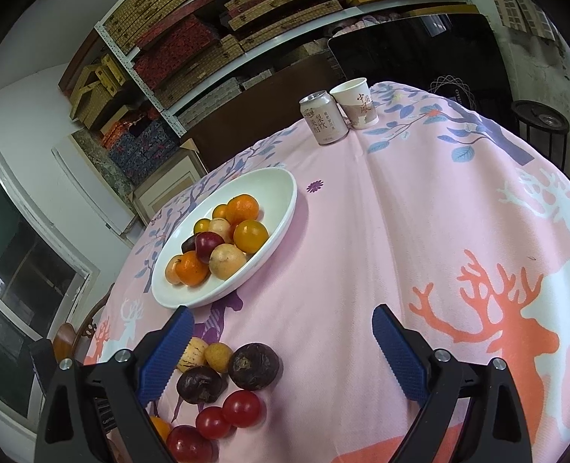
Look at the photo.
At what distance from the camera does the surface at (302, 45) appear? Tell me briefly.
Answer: Estimated at 88.0 cm.
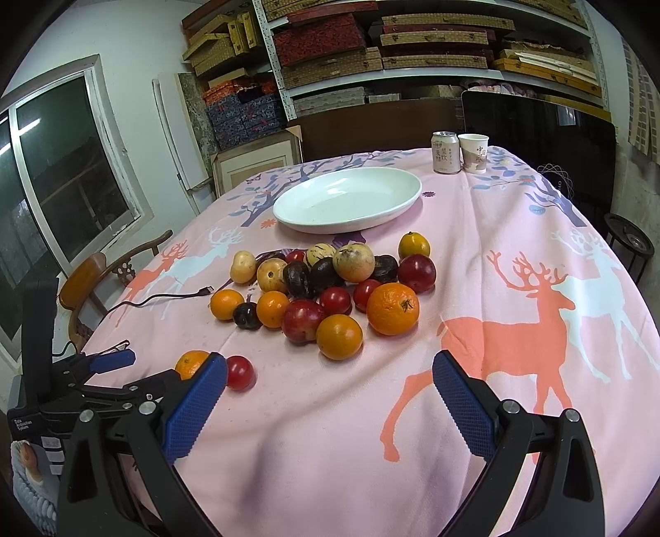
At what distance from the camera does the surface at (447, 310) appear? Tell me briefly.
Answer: Estimated at 21.3 cm.
